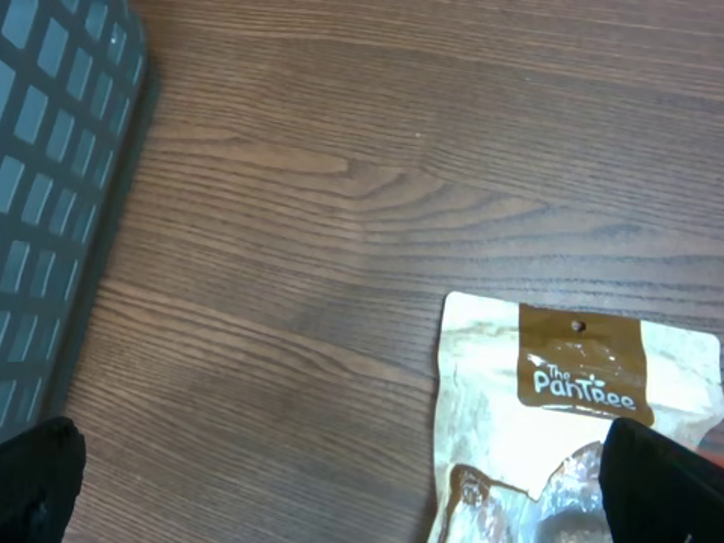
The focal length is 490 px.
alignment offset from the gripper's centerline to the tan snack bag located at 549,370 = right 0.123 meters / down 0.102 meters
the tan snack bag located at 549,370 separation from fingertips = 0.225 meters
